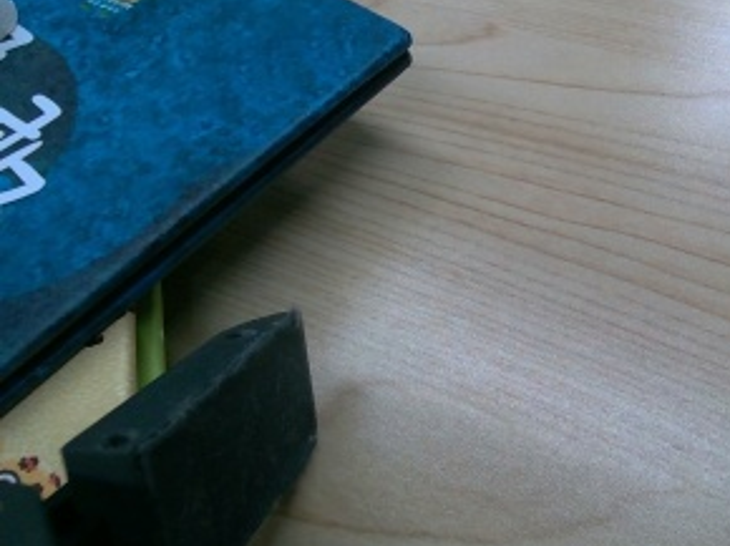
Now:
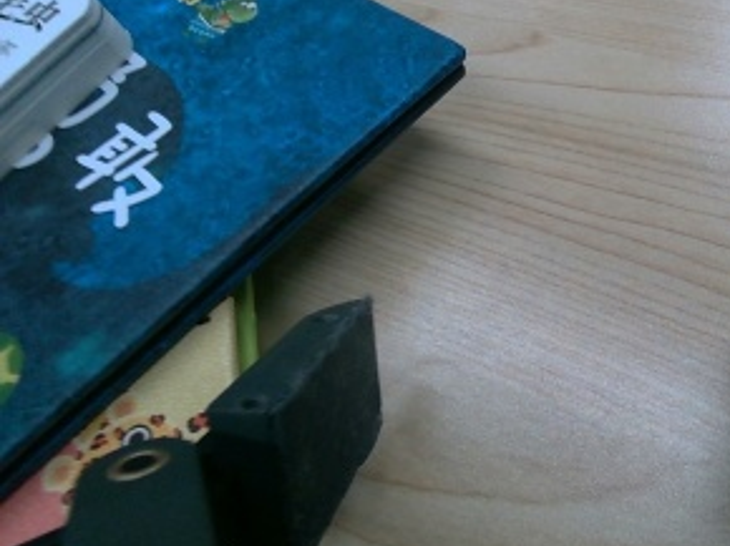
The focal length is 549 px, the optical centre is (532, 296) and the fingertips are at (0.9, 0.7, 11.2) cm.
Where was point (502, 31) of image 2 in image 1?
[454, 21]
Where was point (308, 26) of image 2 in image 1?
[231, 3]
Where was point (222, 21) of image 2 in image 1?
out of view
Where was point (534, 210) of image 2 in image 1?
[489, 213]
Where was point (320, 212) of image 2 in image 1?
[243, 214]
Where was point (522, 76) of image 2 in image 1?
[475, 69]
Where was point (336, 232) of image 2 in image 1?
[264, 237]
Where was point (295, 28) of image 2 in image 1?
[216, 6]
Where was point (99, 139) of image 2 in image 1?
out of view
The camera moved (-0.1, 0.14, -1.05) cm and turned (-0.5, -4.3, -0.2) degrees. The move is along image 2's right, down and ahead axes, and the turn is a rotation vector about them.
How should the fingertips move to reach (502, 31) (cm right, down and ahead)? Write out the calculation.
In image 1: (454, 21)
Lens distortion: small
With the camera's turn undone = (454, 21) rotated by (0.5, 4.3, 0.2) degrees = (496, 17)
Shift in y = 17 - 31 = -14 px
Pixels from centre = 17 - 296 = -279 px
Depth = (focal length * move down - pixels from centre * move ahead) / shift = (549 * 0.14 - (-279) * (-1.05)) / (-14) = (76.86 - 292.95) / (-14) = -216.09 / (-14) = 15.4 cm
Right of the camera = (x - centre x) * depth / focal length = (502 - 532) * 15.4 / 549 = -0.8 cm
Down from the camera = (y - centre y) * depth / focal length = (31 - 296) * 15.4 / 549 = -7.4 cm
Offset = (right, down, depth) - fingertips = (-0.8, -7.4, 15.4) - (0.9, 0.7, 11.2) = (-1.7, -8.1, 4.2) cm
Would closing now pinch that exact spot? no
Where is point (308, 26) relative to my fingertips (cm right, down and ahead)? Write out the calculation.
In image 1: (231, 3)
Lens distortion: small
With the camera's turn undone = (231, 3) rotated by (0.5, 4.3, 0.2) degrees = (282, 7)
Shift in x = 282 - 308 = -26 px
Pixels from centre = 282 - 532 = -250 px
Depth = (focal length * move right - pixels from centre * move ahead) / shift = (549 * (-0.1) - (-250) * (-1.05)) / (-26) = (-54.9 - 262.5) / (-26) = -317.4 / (-26) = 12.2 cm
Right of the camera = (x - centre x) * depth / focal length = (308 - 532) * 12.2 / 549 = -5.0 cm
Down from the camera = (y - centre y) * depth / focal length = (26 - 296) * 12.2 / 549 = -6.0 cm
Offset = (right, down, depth) - fingertips = (-5.0, -6.0, 12.2) - (0.9, 0.7, 11.2) = (-5.9, -6.7, 1.0) cm
Would closing now pinch that exact spot? no
